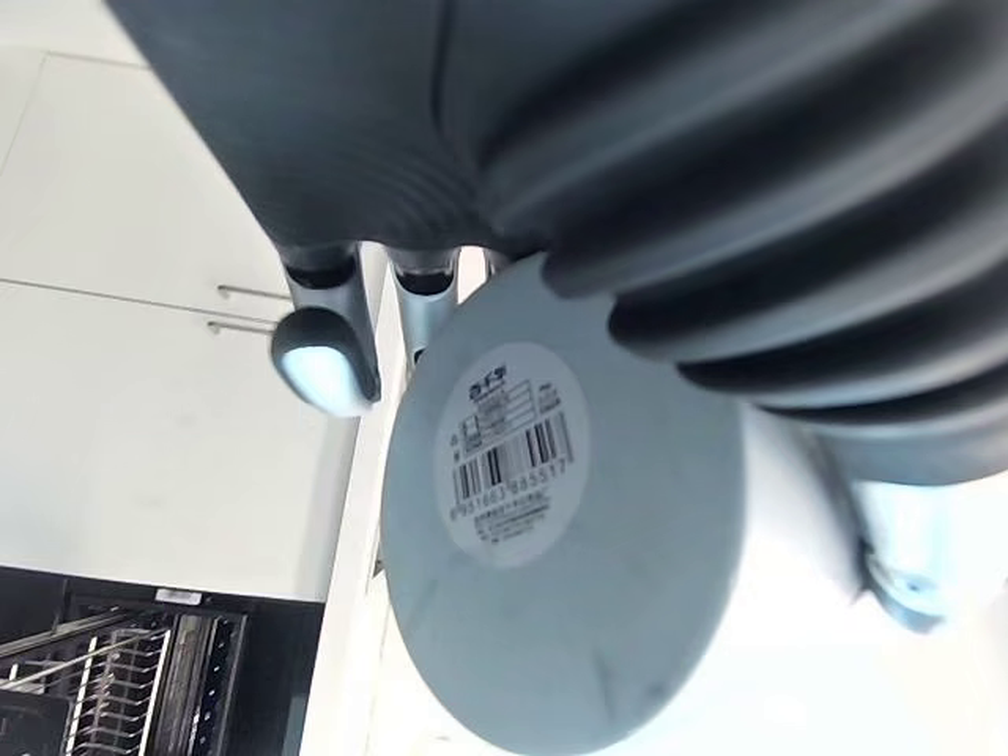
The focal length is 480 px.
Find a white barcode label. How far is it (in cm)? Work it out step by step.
Pixel: (512, 432)
Opposite edges: (511, 344), (511, 566)
Size in the image = 566 - 344 = 222 px
Real size ≈ 4.3 cm
Depth = focal length * real size / size in the image = 480 * 4.3 / 222 = 9.3 cm
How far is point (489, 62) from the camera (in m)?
0.046
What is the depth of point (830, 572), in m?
0.072
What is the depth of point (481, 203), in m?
0.067
